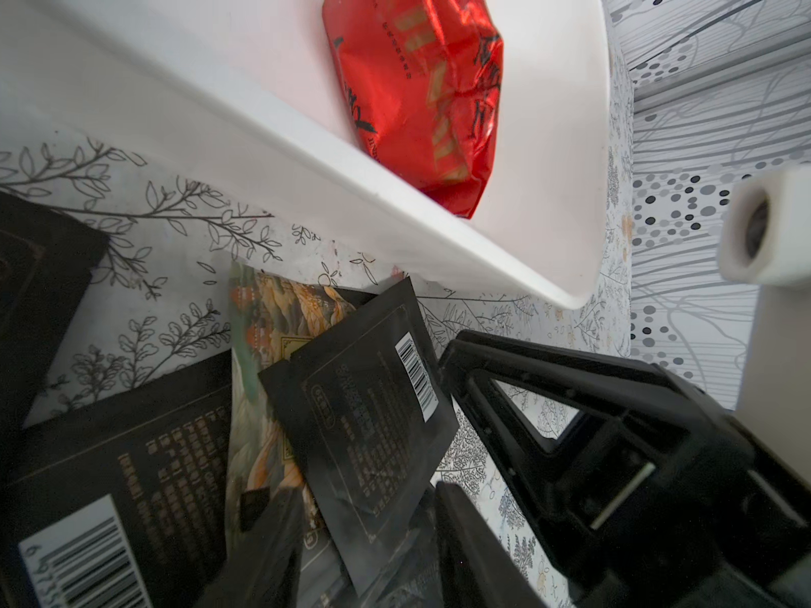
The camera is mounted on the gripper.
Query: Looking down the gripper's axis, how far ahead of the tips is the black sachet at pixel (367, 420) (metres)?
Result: around 0.034 metres
